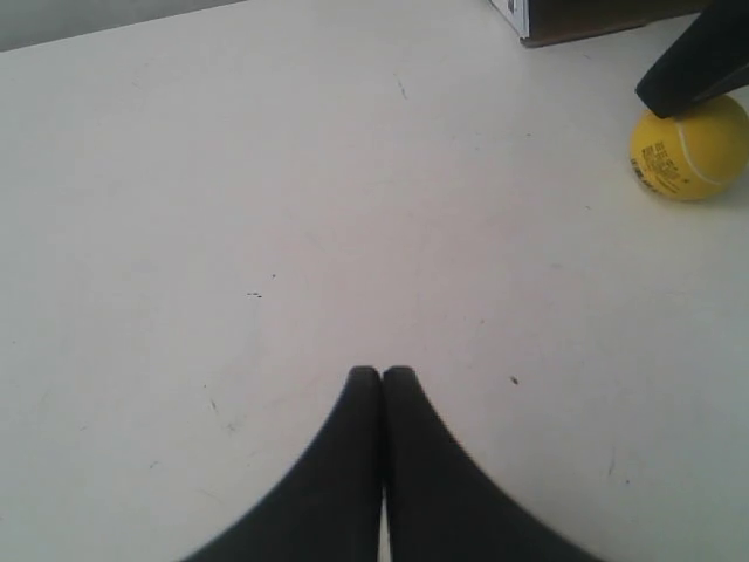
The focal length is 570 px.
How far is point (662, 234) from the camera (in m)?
0.294
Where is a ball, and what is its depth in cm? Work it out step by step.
Position in the image: (688, 148)
Edges: (684, 114), (700, 199)
Size in pixels = √((700 − 684)² + (199 − 114)²) = 86 px
Actual size ≈ 4.5 cm
Distance from the camera = focal length × actual size / size in pixels = 570 × 4.5 / 86 = 29.8 cm
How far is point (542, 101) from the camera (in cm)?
39.7
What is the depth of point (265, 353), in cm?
26.8
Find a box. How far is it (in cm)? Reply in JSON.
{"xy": [584, 18], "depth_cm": 44.8}
